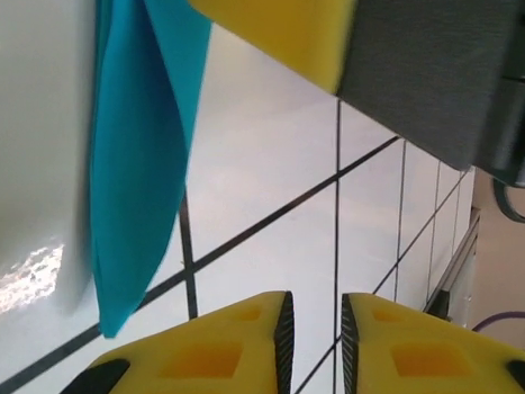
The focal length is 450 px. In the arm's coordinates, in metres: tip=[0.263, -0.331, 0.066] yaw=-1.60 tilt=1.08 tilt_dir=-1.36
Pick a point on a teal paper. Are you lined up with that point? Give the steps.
Teal paper: pixel (152, 39)
Where the gripper would land if lowered straight down: (151, 257)
Error right in the image ≈ 0.005 m
Error up in the image ≈ 0.055 m
Image right, in the arm's axes = (cos(yaw), sin(yaw)) = (cos(-1.60), sin(-1.60)) = (-0.029, -1.000)
Image up, in the arm's axes = (-sin(yaw), cos(yaw)) = (1.000, -0.029)
Move = error right * image right + error up * image up = 0.005 * (-0.029, -1.000) + 0.055 * (1.000, -0.029) = (0.055, -0.007) m
Goal = tip + move = (0.263, -0.331) + (0.055, -0.007) = (0.318, -0.338) m
Length of the move = sqrt(0.055^2 + (-0.007)^2) = 0.055 m
Lined up (within 0.02 m)? 0.055 >= 0.02, so no
